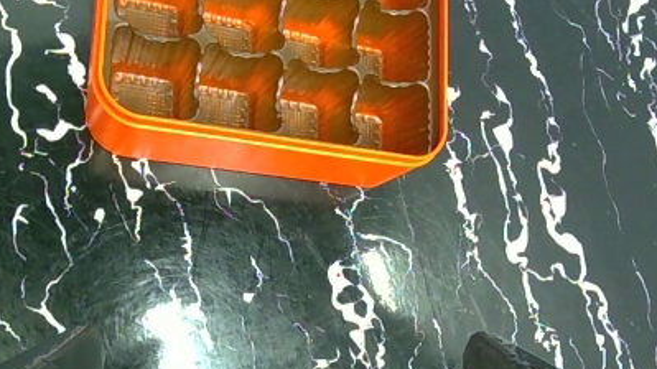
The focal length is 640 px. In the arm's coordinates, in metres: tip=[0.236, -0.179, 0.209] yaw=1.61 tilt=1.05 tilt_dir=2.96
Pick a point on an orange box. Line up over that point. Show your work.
Orange box: pixel (284, 53)
Where the gripper would land: (148, 352)
Error right in the image ≈ 0.051 m
Error up in the image ≈ 0.148 m
Image right, in the arm's axes = (cos(yaw), sin(yaw)) = (cos(1.61), sin(1.61)) = (-0.039, 0.999)
Image up, in the arm's axes = (-sin(yaw), cos(yaw)) = (-0.999, -0.039)
Move = error right × image right + error up × image up = 0.051 × (-0.039, 0.999) + 0.148 × (-0.999, -0.039) = (-0.150, 0.045) m
Goal = tip + move = (0.236, -0.179) + (-0.150, 0.045) = (0.086, -0.134) m
Length of the move = √((-0.150)² + 0.045²) = 0.157 m
Lined up already (within 0.02 m)? 0.157 ≥ 0.02, so no
